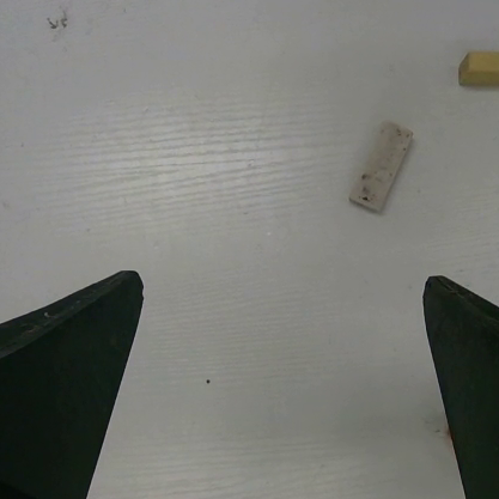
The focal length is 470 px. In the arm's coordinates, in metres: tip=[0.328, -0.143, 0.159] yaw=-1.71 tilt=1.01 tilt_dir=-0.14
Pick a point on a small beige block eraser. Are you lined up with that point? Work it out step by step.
Small beige block eraser: at (484, 67)
Where the gripper would land, going straight down: (289, 286)
Error right in the picture: about 0.116 m
Error up in the picture: about 0.129 m
Picture right, in the arm's axes = (cos(yaw), sin(yaw)) = (cos(-1.71), sin(-1.71)) = (-0.139, -0.990)
Picture up, in the arm's axes = (-sin(yaw), cos(yaw)) = (0.990, -0.139)
Move = error right * picture right + error up * picture up = 0.116 * (-0.139, -0.990) + 0.129 * (0.990, -0.139) = (0.112, -0.133) m
New position = tip + move = (0.328, -0.143) + (0.112, -0.133) = (0.440, -0.276) m
Length of the move = sqrt(0.112^2 + (-0.133)^2) = 0.174 m
Lined up (within 0.02 m)? 0.174 >= 0.02, so no
